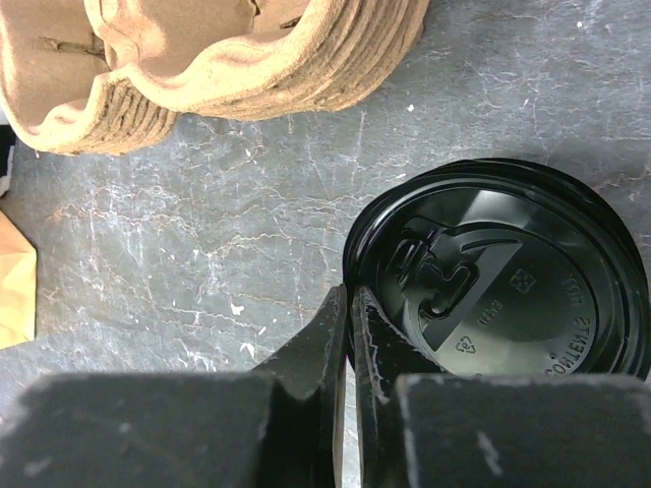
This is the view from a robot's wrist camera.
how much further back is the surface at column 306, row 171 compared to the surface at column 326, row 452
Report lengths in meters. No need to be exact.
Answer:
Roughly 0.16 metres.
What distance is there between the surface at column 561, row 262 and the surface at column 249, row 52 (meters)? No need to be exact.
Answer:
roughly 0.10 metres
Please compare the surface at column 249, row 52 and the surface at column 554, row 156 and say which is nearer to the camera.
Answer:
The surface at column 249, row 52, I think.
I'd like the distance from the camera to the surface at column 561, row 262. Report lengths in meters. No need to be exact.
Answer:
0.12 metres or so.
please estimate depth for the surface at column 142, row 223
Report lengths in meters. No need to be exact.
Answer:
Somewhere near 0.31 metres.
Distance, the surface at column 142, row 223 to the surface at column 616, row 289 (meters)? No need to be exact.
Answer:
Estimated: 0.29 metres.
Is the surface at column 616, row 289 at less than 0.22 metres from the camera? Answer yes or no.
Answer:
Yes
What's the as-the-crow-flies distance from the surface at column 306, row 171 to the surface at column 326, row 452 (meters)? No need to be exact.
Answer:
Close to 0.17 metres.
